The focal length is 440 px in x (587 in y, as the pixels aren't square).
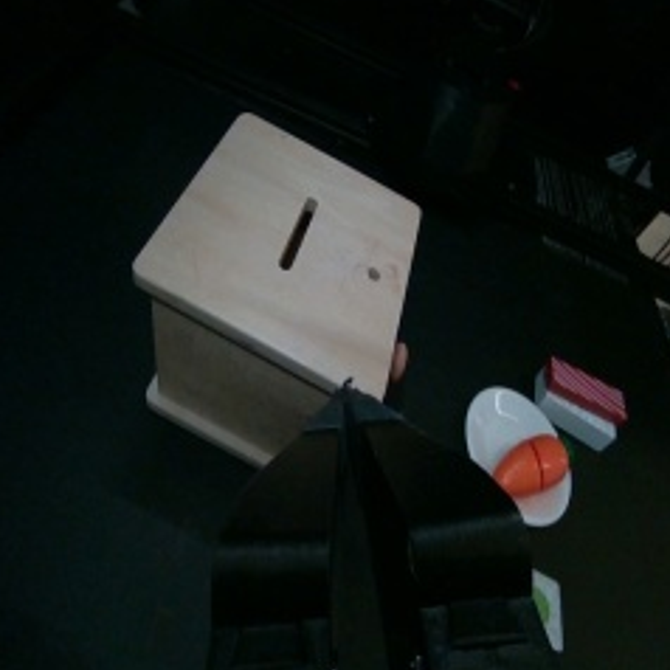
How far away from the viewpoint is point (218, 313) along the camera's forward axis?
9.38 inches

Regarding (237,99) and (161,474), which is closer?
(161,474)

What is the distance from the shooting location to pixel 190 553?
0.915 ft

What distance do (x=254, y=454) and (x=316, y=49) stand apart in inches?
19.24

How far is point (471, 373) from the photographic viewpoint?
1.364ft

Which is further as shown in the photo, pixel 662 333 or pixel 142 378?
pixel 662 333

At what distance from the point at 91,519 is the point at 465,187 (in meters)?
0.452

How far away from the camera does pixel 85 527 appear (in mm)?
270

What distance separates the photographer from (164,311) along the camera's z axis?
0.253m

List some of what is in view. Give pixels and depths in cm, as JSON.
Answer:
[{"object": "wooden box", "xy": [271, 274], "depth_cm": 26.1}]

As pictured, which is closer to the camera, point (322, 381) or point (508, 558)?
point (508, 558)

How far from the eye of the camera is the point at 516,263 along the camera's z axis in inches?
20.40

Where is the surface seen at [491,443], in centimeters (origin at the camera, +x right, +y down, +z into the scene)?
(13.5, 7.1, 38.0)

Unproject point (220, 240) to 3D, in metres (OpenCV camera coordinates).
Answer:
(-0.068, -0.042, 0.263)

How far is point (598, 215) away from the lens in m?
0.621

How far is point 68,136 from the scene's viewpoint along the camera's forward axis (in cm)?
42.3

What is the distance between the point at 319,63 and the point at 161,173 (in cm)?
28.6

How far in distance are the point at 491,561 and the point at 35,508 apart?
0.291 meters
